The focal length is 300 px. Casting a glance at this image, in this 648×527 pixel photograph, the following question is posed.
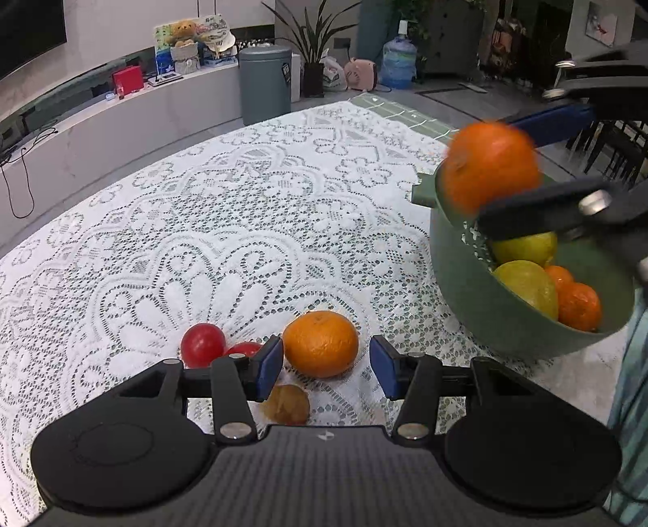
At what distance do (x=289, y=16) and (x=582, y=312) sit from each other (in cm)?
200.1

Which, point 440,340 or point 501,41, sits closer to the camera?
point 440,340

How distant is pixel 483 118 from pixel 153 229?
2.32 meters

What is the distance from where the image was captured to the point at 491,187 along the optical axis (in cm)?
9.5

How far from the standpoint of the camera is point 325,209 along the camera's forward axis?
11.69 inches

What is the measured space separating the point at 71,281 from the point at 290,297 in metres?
0.22

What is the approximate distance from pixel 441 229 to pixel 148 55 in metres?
1.70

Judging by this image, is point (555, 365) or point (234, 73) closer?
point (555, 365)

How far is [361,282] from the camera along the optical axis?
0.785 ft

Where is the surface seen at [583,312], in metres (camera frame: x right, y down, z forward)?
(0.186, 0.030, 0.157)

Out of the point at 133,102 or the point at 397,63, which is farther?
the point at 397,63

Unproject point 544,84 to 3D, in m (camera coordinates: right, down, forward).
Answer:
(3.422, -2.901, 3.076)

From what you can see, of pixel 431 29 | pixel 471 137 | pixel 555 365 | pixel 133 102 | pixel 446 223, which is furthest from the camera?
pixel 431 29

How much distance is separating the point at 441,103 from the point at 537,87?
127.16 inches

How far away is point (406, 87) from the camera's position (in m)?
2.02

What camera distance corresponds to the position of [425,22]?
5.786ft

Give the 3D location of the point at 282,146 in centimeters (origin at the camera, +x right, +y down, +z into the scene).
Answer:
(-5.8, -16.9, 38.4)

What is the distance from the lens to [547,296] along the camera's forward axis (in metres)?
0.16

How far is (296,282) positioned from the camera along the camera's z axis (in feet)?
0.77

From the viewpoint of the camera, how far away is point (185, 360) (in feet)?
0.56

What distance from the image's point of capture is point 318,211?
0.29 m

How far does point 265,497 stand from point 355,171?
349 millimetres

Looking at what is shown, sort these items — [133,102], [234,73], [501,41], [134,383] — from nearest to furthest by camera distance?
1. [134,383]
2. [133,102]
3. [234,73]
4. [501,41]
